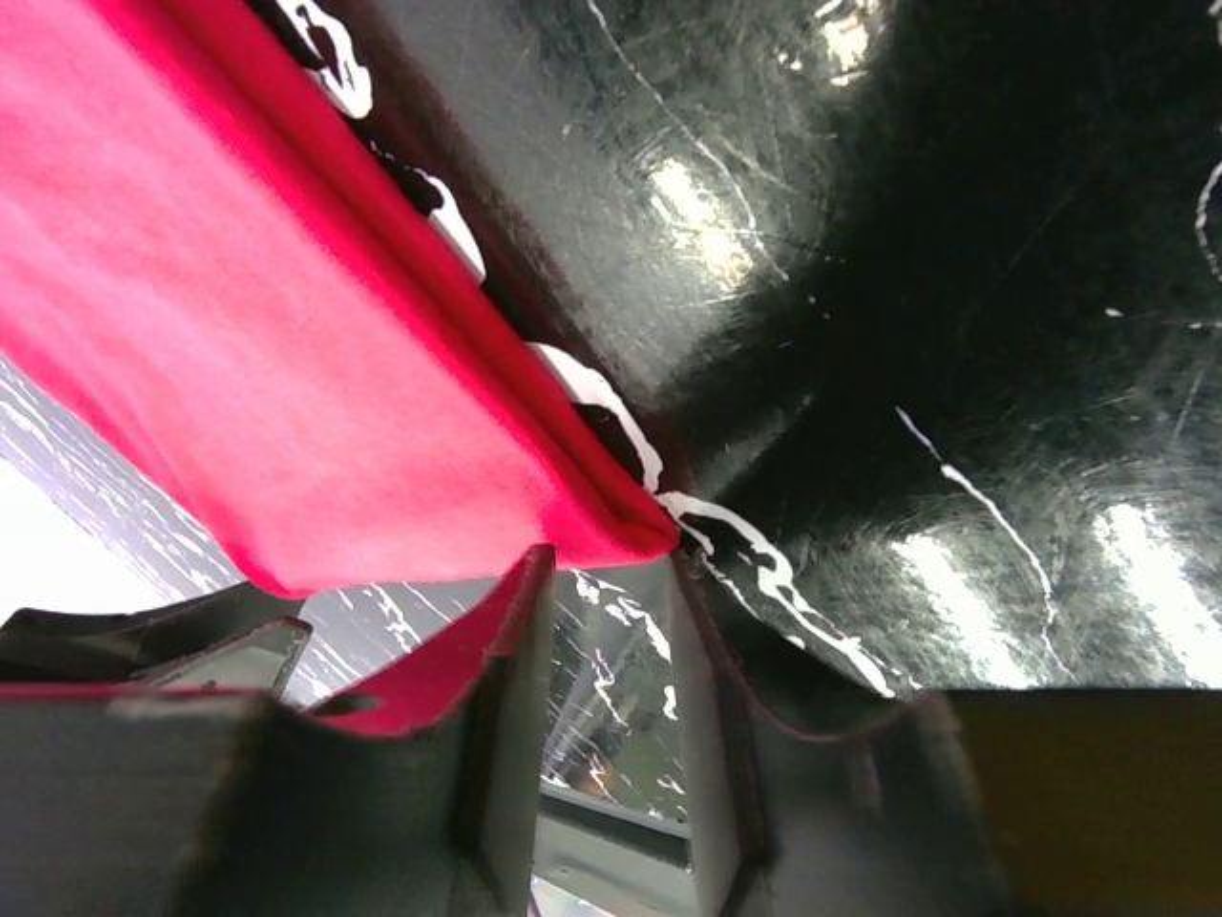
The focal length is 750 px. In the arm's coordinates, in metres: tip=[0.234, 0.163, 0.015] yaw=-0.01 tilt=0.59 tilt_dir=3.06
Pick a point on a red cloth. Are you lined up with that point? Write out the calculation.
Red cloth: pixel (226, 291)
Spot straight below the gripper: (609, 564)
Error right in the picture: about -0.090 m
Error up in the picture: about 0.036 m
Picture right, in the arm's axes = (cos(yaw), sin(yaw)) = (cos(-0.01), sin(-0.01)) = (1.000, -0.010)
Picture up, in the arm's axes = (-sin(yaw), cos(yaw)) = (0.010, 1.000)
Move = error right * picture right + error up * picture up = -0.090 * (1.000, -0.010) + 0.036 * (0.010, 1.000) = (-0.090, 0.037) m
Goal = tip + move = (0.234, 0.163) + (-0.090, 0.037) = (0.144, 0.200) m
Distance to move = sqrt((-0.090)^2 + 0.037^2) = 0.097 m
Lined up (within 0.02 m)? 0.097 >= 0.02, so no
